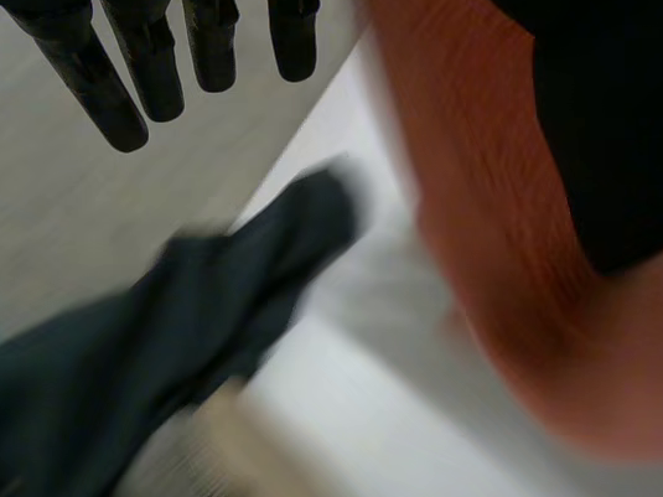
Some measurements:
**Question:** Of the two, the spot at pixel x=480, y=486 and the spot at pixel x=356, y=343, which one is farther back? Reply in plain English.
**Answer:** The spot at pixel x=356, y=343 is the more distant one.

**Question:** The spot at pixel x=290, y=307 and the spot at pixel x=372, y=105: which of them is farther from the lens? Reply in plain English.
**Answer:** The spot at pixel x=372, y=105 lies farther out.

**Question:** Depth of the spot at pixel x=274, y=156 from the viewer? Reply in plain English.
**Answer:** The camera is 57.4 cm from the spot at pixel x=274, y=156.

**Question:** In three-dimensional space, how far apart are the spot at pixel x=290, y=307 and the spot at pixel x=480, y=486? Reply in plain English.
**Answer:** Close to 14.8 cm.

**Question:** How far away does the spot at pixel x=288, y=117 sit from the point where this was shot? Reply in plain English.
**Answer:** The camera is 57.1 cm from the spot at pixel x=288, y=117.

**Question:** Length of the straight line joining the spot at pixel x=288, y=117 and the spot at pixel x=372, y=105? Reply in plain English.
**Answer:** Around 19.7 cm, point to point.

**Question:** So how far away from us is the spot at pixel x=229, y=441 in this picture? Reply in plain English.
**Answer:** Looks like 21.9 cm.

